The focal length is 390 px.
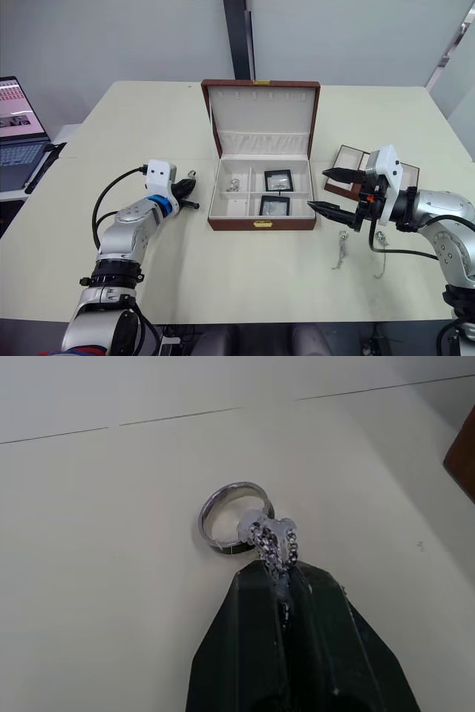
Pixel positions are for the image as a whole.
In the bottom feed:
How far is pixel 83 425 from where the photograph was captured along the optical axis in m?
0.162

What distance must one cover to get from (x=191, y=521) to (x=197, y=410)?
6.5cm

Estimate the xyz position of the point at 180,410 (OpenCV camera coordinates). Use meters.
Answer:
(-0.025, -0.054, 0.168)

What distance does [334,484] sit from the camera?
0.445 ft

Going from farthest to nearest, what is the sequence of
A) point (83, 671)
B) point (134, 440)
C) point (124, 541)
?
point (134, 440) > point (124, 541) > point (83, 671)

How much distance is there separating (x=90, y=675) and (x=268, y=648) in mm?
56

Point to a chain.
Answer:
[271, 543]

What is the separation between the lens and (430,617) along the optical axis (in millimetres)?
104

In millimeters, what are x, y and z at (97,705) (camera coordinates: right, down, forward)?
(-33, 40, 91)

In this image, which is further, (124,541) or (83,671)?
(124,541)

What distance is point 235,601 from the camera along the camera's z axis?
0.236 feet

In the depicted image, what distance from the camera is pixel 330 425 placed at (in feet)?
0.520

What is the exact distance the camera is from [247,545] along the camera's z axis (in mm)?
113

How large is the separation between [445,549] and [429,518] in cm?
1.3

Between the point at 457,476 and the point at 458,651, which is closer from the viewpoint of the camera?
the point at 458,651

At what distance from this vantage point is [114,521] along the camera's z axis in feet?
0.415

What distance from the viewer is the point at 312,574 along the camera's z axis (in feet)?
0.262

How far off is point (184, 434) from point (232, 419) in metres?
0.022
